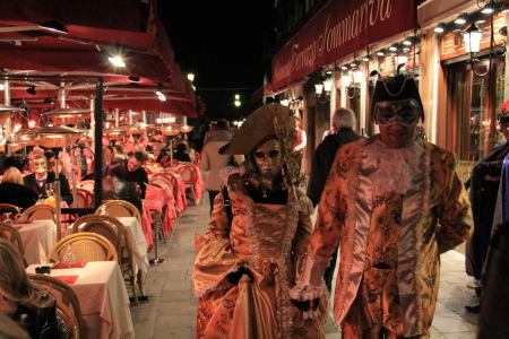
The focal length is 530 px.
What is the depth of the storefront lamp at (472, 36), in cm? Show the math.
Opposite edges: (473, 22), (473, 53)
Real span ~ 38.4 cm
Span in pixels = 53 - 22 = 31 px
Depth = focal length * real span / span in pixels = 530 * 38.4 / 31 = 656.5 cm
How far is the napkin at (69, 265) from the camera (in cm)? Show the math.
Opposite edges: (52, 265), (86, 264)
Real span ~ 28.2 cm
Span in pixels = sqrt((86 - 52)**2 + (265 - 264)**2) = 34 px
Depth = focal length * real span / span in pixels = 530 * 28.2 / 34 = 439.6 cm
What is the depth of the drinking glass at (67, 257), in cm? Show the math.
Opposite edges: (70, 244), (64, 268)
Real span ~ 22.9 cm
Span in pixels = sqrt((70 - 64)**2 + (268 - 244)**2) = 25 px
Depth = focal length * real span / span in pixels = 530 * 22.9 / 25 = 485.5 cm
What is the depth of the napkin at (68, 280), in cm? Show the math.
Opposite edges: (54, 277), (78, 276)
Real span ~ 18.4 cm
Span in pixels = sqrt((78 - 54)**2 + (277 - 276)**2) = 24 px
Depth = focal length * real span / span in pixels = 530 * 18.4 / 24 = 406.3 cm
